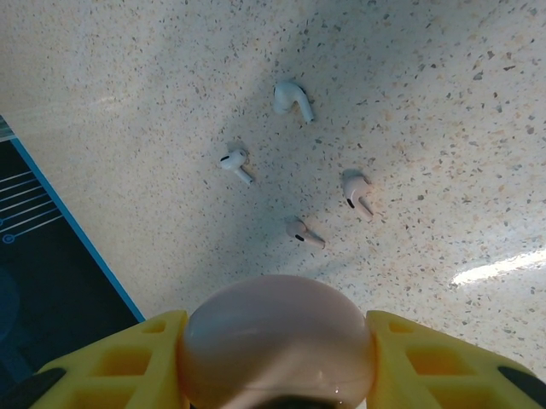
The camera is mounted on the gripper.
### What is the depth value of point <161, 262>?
0.457 metres

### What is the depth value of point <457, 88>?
0.164 metres

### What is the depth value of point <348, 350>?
0.071 metres

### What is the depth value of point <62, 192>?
0.585 metres

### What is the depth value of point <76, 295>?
0.630 metres

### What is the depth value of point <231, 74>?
0.247 metres

